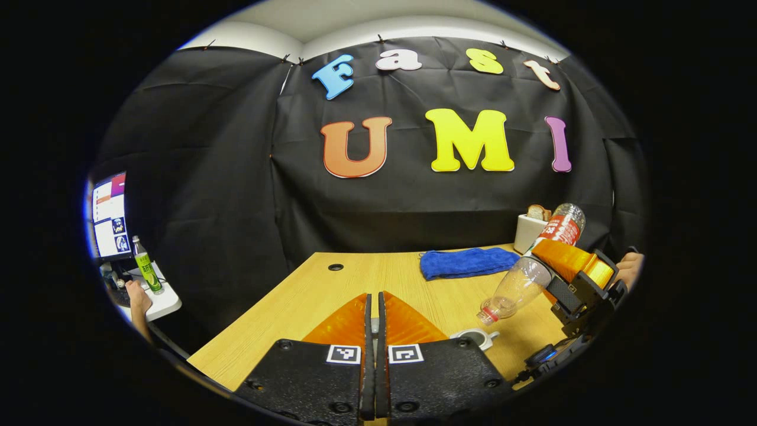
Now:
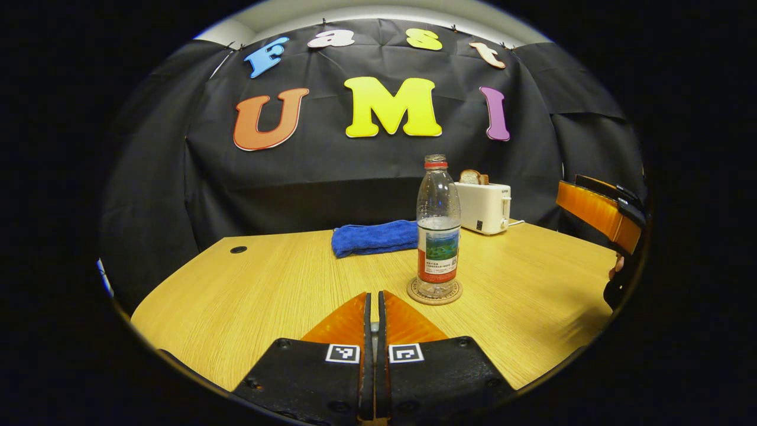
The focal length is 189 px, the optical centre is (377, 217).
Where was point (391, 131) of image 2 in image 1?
[471, 166]
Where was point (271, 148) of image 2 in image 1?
[363, 177]
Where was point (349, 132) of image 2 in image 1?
[434, 167]
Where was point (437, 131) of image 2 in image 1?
[511, 166]
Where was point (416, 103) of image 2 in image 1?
[492, 137]
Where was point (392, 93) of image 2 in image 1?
[470, 127]
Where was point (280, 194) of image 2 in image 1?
[372, 220]
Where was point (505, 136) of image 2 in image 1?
[567, 167]
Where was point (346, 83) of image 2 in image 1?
[427, 115]
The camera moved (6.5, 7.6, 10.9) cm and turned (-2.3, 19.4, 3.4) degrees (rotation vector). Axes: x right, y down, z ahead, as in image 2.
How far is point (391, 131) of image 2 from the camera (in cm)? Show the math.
In image 1: (471, 166)
Lens distortion: too large to triangulate
Depth by eye ≈ 57.3 cm
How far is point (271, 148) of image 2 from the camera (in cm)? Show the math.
In image 1: (363, 177)
Lens distortion: too large to triangulate
Depth by eye ≈ 52.8 cm
